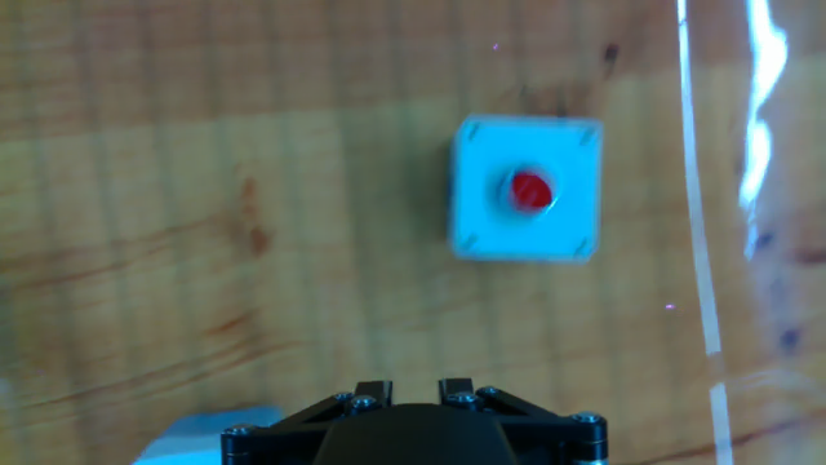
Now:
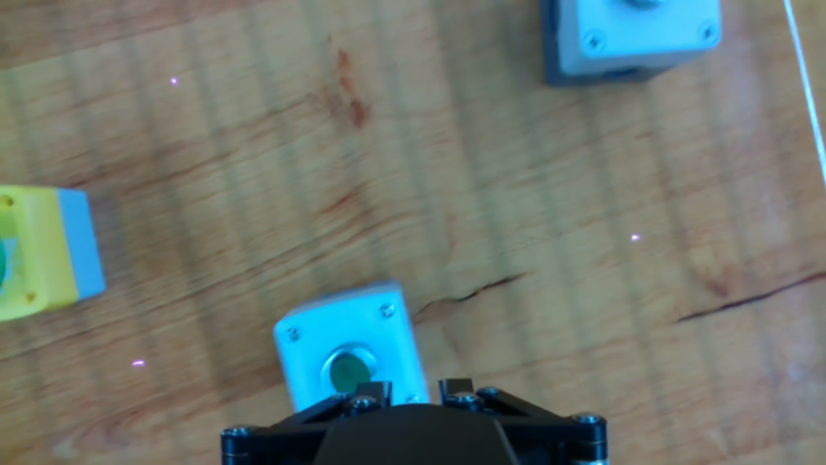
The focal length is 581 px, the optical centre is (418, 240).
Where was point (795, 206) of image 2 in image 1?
[674, 383]
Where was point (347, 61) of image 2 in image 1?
[253, 190]
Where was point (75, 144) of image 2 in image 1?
out of view
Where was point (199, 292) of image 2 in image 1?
[79, 395]
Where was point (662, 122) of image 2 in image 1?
[555, 287]
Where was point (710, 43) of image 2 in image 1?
[585, 254]
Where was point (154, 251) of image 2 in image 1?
[39, 349]
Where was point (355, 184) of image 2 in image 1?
[247, 308]
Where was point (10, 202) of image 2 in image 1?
out of view
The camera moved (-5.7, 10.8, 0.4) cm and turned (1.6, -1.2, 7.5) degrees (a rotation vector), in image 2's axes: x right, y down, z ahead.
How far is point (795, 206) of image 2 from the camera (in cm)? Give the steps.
In image 1: (674, 383)
Lens distortion: small
Corrected for the turn = (674, 383) rotated by (-1.6, 1.2, -7.5) degrees = (708, 366)
Shift in y = 366 - 206 = 160 px
Pixels from centre = 366 - 240 = 126 px
Depth = (focal length * move down - pixels from centre * move ahead) / shift = (581 * 10.8 - 126 * 0.4) / 160 = (6274.8 - 50.4) / 160 = 6224.4 / 160 = 38.9 cm
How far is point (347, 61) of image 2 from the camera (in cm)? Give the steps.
In image 1: (253, 190)
Lens distortion: small
Corrected for the turn = (253, 190) rotated by (-1.6, 1.2, -7.5) degrees = (262, 227)
Shift in y = 227 - 61 = 166 px
Pixels from centre = 227 - 240 = -13 px
Depth = (focal length * move down - pixels from centre * move ahead) / shift = (581 * 10.8 - (-13) * 0.4) / 166 = (6274.8 - (-5.2)) / 166 = 6280 / 166 = 37.8 cm
